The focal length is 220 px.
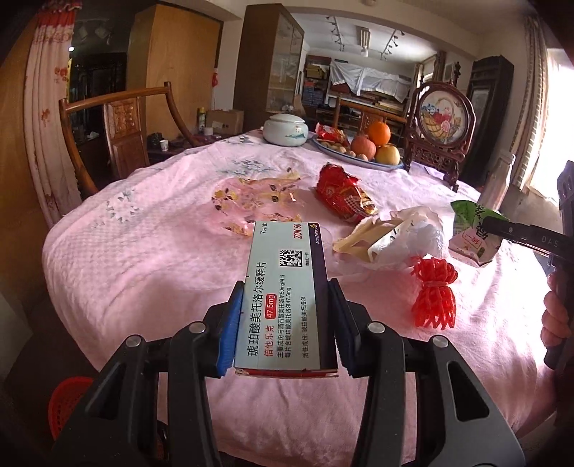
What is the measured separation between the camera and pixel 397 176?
552 mm

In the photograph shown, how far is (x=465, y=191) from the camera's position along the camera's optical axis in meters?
0.613

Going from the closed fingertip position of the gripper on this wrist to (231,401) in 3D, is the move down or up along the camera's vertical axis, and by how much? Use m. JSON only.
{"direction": "down", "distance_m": 0.069}

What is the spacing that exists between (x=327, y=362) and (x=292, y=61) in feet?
11.356

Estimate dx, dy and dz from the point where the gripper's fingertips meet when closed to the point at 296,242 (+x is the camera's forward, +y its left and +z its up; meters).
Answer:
(0.009, -0.006, 0.027)

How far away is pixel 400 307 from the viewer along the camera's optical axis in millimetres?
188

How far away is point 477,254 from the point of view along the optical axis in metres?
0.163

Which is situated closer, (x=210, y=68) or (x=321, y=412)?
(x=321, y=412)

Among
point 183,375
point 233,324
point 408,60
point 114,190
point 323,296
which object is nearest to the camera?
point 183,375

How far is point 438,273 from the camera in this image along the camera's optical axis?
0.556 ft

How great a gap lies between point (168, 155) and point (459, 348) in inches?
75.31

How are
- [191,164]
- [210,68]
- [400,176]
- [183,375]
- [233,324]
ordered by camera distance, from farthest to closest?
[210,68] > [400,176] > [191,164] > [233,324] > [183,375]

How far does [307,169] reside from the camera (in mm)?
462

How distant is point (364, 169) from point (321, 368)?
1.829 ft

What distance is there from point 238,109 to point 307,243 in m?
2.626

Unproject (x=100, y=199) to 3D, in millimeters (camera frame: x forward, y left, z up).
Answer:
(237, 277, 46)

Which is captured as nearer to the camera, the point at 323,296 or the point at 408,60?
the point at 323,296

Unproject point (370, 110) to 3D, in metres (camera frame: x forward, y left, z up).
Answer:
(1.272, -0.563, 0.813)

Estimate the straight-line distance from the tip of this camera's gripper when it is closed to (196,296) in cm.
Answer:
8.2

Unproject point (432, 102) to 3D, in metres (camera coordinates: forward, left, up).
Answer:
(0.530, -0.485, 0.425)

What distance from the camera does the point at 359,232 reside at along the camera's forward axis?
27.4cm

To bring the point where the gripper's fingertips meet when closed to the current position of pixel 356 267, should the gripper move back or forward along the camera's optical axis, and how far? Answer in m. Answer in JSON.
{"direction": "forward", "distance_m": 0.088}

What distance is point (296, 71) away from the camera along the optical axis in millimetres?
2828

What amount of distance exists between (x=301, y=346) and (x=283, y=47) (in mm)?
2974

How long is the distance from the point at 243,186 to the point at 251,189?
0.50 inches

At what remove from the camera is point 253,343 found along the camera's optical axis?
0.281ft

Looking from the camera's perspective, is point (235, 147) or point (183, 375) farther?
point (235, 147)
